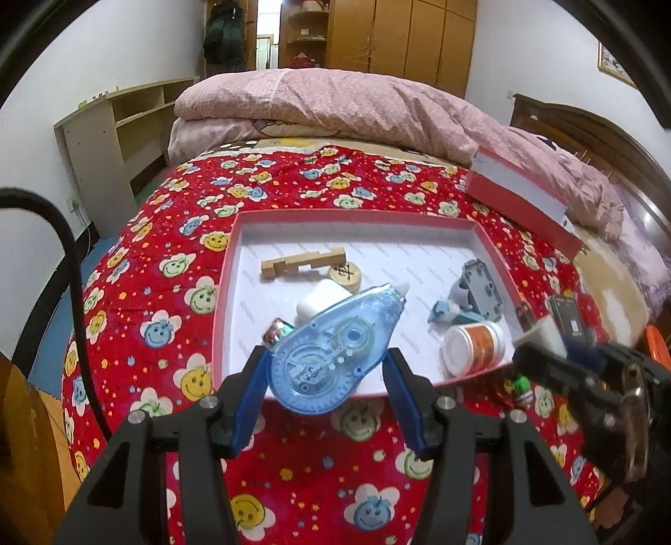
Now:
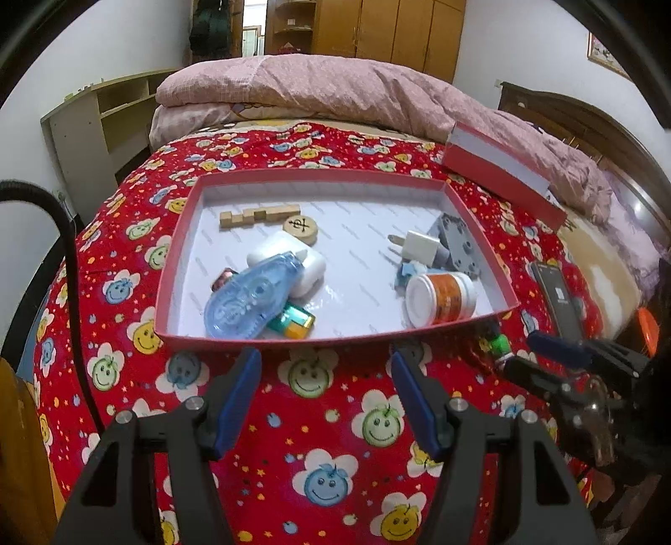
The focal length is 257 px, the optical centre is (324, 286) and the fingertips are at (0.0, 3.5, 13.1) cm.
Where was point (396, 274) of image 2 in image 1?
[431, 313]
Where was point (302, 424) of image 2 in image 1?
[353, 464]
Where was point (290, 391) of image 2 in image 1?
[342, 436]
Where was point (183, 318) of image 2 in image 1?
[233, 366]
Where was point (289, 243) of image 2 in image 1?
[337, 293]
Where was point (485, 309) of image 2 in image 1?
[510, 351]
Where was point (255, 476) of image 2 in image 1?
[310, 510]
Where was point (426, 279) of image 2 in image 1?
[464, 332]
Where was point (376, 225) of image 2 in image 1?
[413, 268]
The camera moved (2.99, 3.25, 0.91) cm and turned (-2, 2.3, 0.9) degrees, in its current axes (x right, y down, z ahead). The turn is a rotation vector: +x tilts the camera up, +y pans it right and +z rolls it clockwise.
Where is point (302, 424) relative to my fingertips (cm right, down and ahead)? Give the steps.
Match in image 1: (353, 464)
Lens distortion: too large to triangulate
Depth by eye ≈ 14.4 cm
Right of the camera ≈ -1.4 cm
Down from the camera ≈ 8.7 cm
From the fingertips = (right, down, depth) - fingertips = (-1.4, 8.7, 14.4) - (0.0, 3.5, 13.1) = (-1.4, 5.2, 1.3) cm
Would closing now pinch that exact spot? no
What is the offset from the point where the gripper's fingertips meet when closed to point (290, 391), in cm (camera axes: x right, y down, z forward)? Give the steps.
Match in image 1: (342, 436)
Lens distortion: too large to triangulate
Depth by eye ≈ 15.5 cm
Right of the camera ≈ -2.1 cm
Down from the camera ≈ 6.7 cm
From the fingertips = (right, down, depth) - fingertips = (-2.1, 6.7, 15.5) - (0.0, 3.5, 13.1) = (-2.1, 3.2, 2.4) cm
Would closing now pinch that exact spot? no
